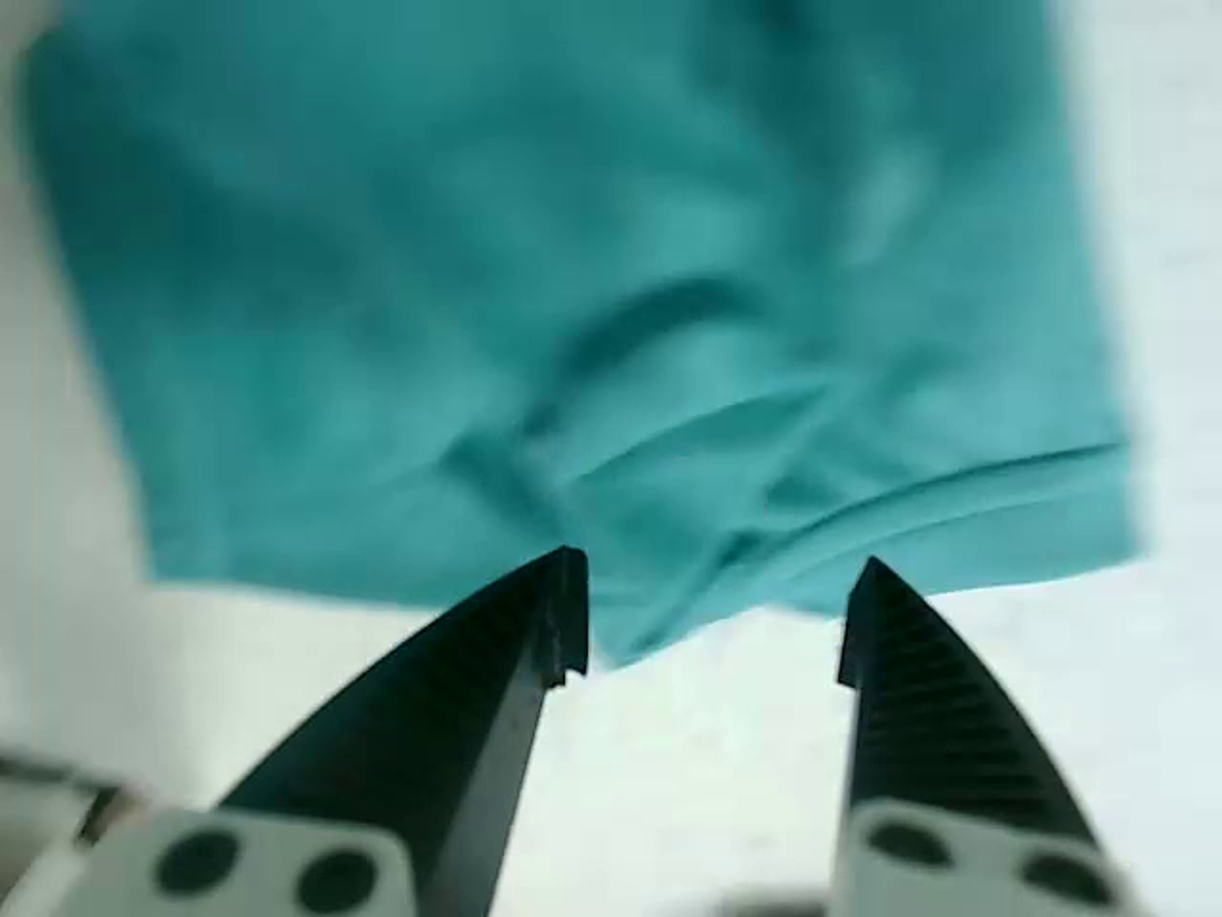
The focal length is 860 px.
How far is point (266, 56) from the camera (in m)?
0.146
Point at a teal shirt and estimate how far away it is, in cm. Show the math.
Location: (575, 251)
Opposite edges: (86, 332), (1104, 332)
Apparent size = 1104 - 86 = 1018 px
Real size ~ 19.9 cm
Depth = focal length * real size / apparent size = 860 * 19.9 / 1018 = 16.8 cm
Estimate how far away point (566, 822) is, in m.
0.236
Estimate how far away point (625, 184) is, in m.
0.147
